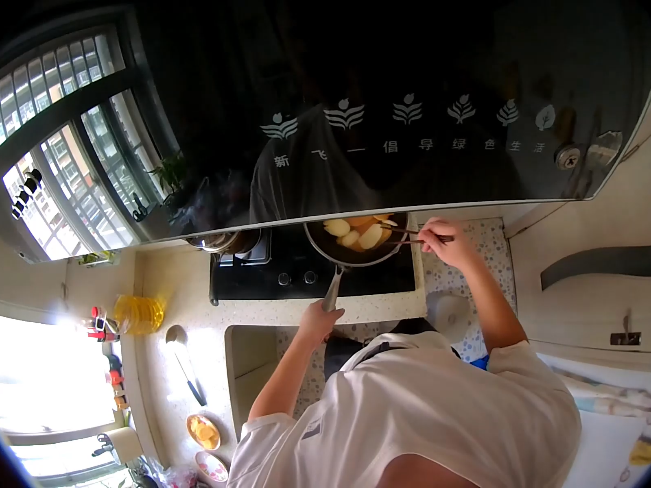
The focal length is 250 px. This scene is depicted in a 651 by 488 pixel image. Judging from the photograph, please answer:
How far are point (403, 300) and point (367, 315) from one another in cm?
12.7

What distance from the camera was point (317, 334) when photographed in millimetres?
529

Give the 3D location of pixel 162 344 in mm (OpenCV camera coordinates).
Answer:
(-740, 454, 895)

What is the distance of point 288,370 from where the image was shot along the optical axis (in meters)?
0.480

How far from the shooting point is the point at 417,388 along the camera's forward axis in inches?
10.88

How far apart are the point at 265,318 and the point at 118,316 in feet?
2.197

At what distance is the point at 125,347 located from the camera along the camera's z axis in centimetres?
82.4

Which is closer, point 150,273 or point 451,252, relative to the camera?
point 451,252

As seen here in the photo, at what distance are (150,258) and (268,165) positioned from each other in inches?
38.61

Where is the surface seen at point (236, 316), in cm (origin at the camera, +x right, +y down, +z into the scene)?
(-33.2, 26.8, 86.5)

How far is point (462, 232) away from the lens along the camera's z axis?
43.3 centimetres

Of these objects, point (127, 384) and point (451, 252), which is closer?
point (451, 252)

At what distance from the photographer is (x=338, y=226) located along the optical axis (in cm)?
71.9

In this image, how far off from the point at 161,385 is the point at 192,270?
594mm

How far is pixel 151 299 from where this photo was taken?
95.7 centimetres

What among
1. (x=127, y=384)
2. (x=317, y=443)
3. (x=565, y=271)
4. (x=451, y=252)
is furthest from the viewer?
(x=565, y=271)

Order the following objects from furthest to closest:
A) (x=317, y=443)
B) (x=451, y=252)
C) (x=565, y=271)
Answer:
1. (x=565, y=271)
2. (x=451, y=252)
3. (x=317, y=443)

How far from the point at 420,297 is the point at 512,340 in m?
0.395

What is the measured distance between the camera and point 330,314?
1.906ft

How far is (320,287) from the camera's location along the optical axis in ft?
3.008

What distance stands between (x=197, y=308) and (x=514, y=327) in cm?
105.3

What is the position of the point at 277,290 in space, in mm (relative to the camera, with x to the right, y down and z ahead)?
(-201, 197, 1037)

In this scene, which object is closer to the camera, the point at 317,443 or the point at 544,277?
the point at 317,443
